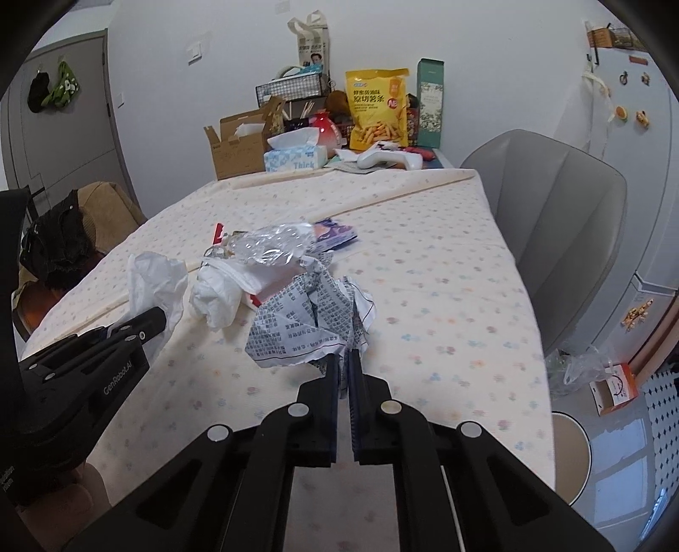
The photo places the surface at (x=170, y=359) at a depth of 19.6 centimetres.
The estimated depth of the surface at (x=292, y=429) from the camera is 6.7 centimetres.
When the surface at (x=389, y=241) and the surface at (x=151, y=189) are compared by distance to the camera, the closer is the surface at (x=389, y=241).
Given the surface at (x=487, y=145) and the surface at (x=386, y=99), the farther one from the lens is the surface at (x=386, y=99).
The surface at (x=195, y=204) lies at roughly 49.3 centimetres from the camera.
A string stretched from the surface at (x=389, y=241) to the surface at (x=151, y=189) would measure 172.6 centimetres.
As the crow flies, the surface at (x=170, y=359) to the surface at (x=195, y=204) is 42.5 centimetres.
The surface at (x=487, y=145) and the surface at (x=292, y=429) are 75.3 centimetres apart.
